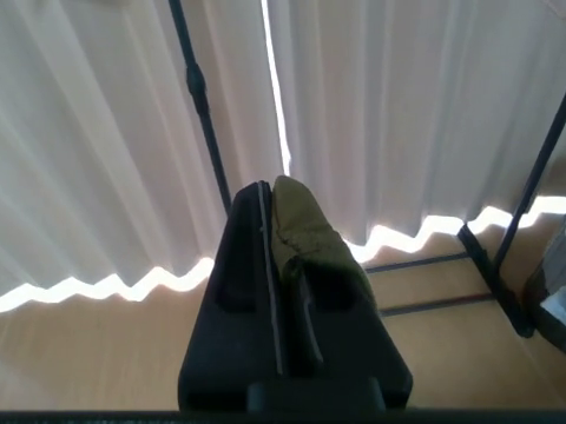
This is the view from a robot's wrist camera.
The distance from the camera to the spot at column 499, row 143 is 45.6 inches.
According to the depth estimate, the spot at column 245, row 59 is 33.8 inches from the camera.
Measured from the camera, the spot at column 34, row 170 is 38.4 inches away.
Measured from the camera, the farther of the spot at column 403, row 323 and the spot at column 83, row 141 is the spot at column 403, row 323.
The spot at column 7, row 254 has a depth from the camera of 47.3 inches.
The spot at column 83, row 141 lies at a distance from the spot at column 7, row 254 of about 22.5 inches.
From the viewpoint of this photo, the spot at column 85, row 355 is 47.6 inches away.
